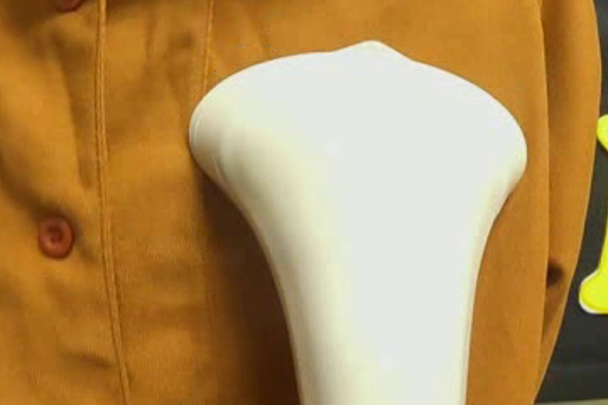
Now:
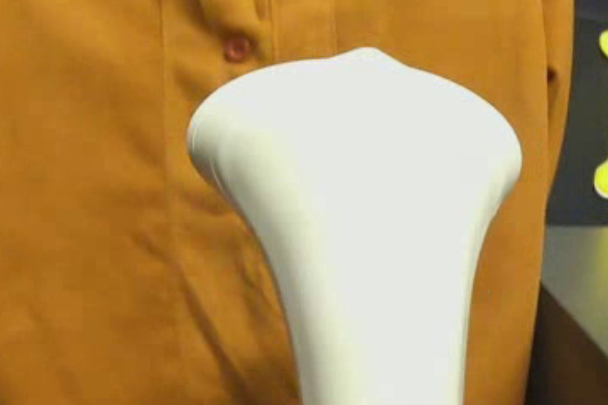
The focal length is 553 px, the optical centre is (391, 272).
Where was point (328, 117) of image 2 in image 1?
moved
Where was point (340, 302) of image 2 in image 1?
moved
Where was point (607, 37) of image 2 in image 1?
[604, 123]
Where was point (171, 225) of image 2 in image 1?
out of view
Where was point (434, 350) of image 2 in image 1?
moved
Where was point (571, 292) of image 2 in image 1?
out of view
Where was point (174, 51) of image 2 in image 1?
out of view
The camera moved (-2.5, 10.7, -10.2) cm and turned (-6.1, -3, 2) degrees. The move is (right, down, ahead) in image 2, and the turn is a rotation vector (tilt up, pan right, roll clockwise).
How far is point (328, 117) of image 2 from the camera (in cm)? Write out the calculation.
Match in image 1: it moved, so can't triangulate
Estimated depth ≈ 12.1 cm
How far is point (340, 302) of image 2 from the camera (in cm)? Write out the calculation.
Match in image 1: it moved, so can't triangulate
Estimated depth ≈ 11.3 cm
